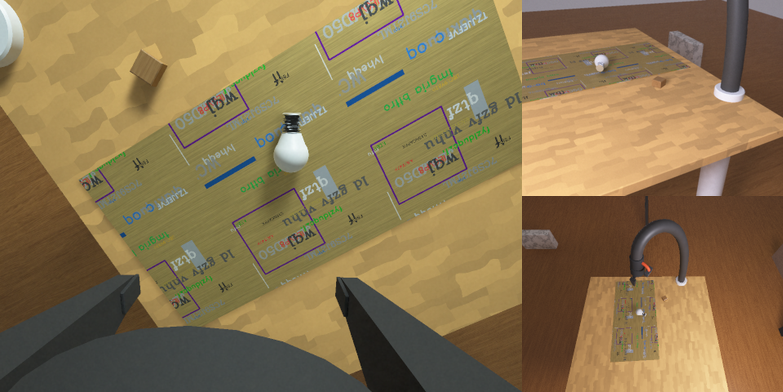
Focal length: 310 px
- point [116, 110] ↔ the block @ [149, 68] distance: 8.2cm
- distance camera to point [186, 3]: 40.6cm
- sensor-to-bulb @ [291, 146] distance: 40.9cm
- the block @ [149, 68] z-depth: 40.5cm
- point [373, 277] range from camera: 51.1cm
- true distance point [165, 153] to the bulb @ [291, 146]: 18.5cm
